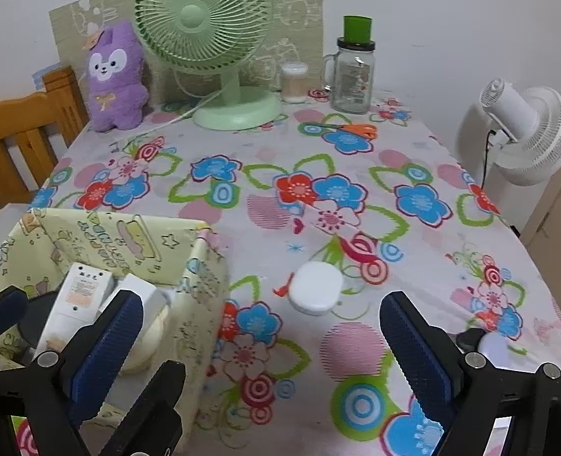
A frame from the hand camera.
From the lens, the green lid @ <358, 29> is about 17.7 inches away.
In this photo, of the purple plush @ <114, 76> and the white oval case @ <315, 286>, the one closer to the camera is the white oval case.
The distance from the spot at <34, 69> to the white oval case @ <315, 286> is 30.2 inches.
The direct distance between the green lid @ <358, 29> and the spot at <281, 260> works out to 16.6 inches.
